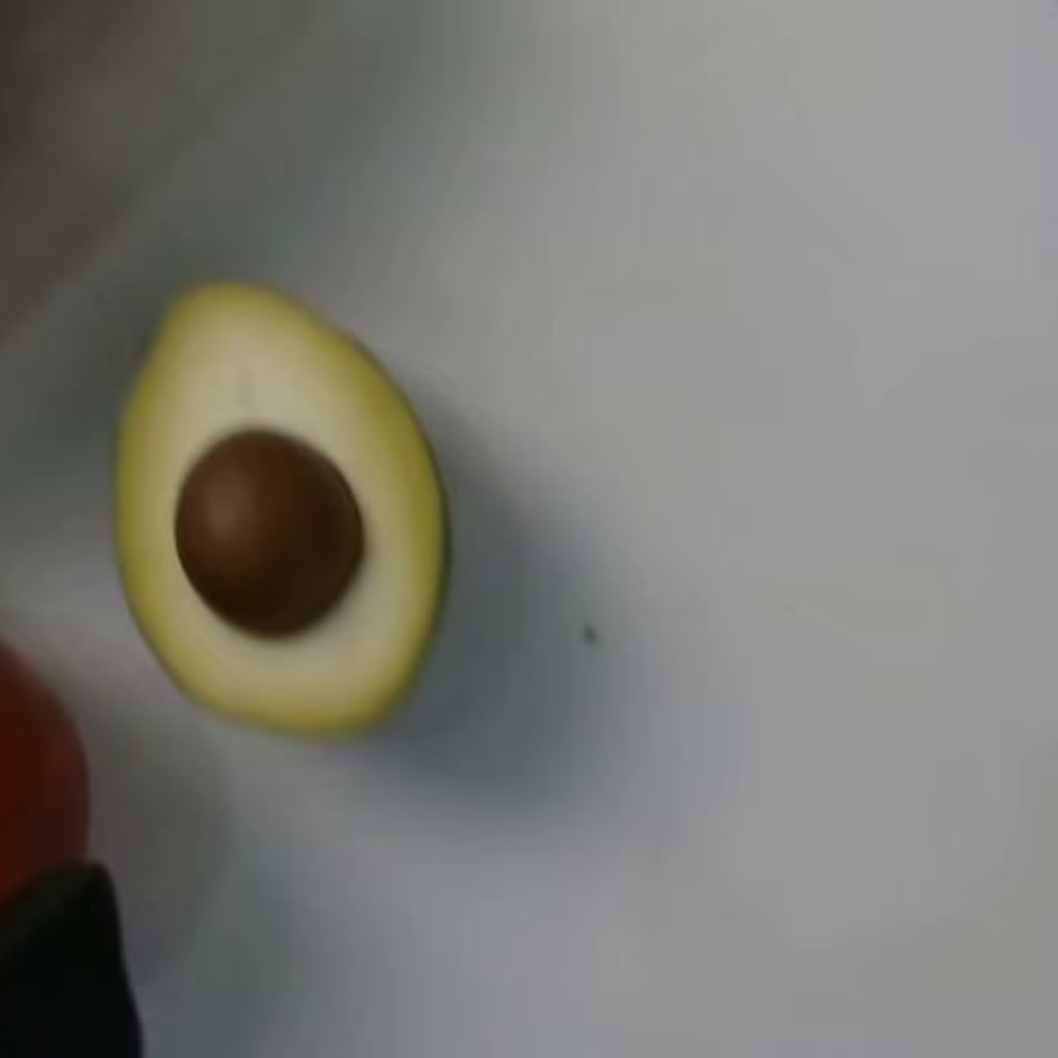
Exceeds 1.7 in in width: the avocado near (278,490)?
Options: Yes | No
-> Yes
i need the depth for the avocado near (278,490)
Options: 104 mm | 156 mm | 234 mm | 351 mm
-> 234 mm
